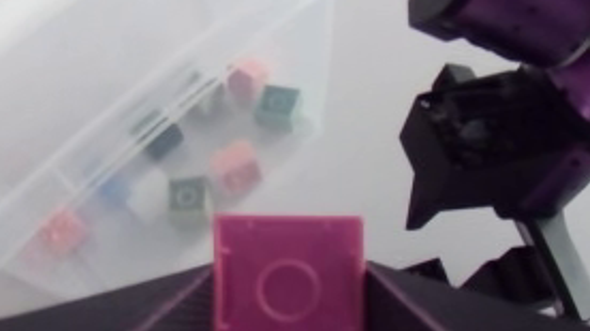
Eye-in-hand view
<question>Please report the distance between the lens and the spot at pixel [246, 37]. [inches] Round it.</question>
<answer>9</answer>
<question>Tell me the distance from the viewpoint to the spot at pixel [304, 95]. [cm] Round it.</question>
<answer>34</answer>
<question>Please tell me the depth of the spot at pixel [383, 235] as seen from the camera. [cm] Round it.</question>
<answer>34</answer>
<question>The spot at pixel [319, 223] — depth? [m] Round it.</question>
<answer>0.10</answer>
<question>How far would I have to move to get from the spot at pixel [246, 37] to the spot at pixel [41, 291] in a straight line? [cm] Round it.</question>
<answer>26</answer>
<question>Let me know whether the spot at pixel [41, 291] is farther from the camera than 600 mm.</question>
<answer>No</answer>
